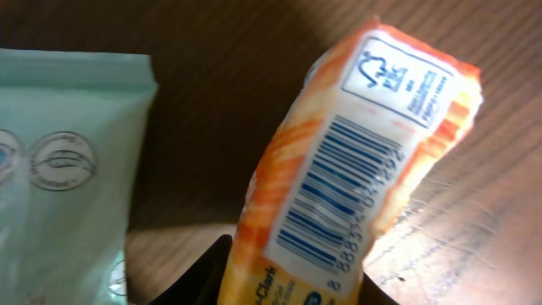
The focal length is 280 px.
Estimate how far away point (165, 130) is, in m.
0.10
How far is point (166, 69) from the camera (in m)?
0.09
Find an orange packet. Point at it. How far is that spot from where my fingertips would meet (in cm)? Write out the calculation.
Where the fingertips would meet: at (270, 250), depth ≈ 9.5 cm
Orange packet: at (381, 115), depth ≈ 5.6 cm
Ahead = object depth − fingertip depth = 5.6 − 9.5 = -3.9 cm
Right of the fingertips ≈ 2.3 cm
Down from the fingertips ≈ -4.1 cm
Distance = √(ahead² + right² + down²) = √((-3.9)² + 2.3² + (-4.1)²) = 6.1 cm
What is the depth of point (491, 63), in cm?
10.5
